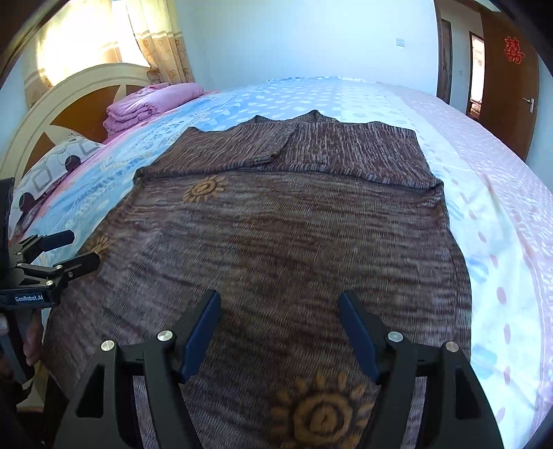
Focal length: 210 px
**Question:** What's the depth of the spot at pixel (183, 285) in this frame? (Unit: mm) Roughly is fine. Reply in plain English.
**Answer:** Around 137 mm.

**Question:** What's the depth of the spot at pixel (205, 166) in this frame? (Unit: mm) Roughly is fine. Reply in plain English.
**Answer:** Around 257 mm.

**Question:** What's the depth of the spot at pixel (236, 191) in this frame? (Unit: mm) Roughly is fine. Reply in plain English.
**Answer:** Around 202 mm.

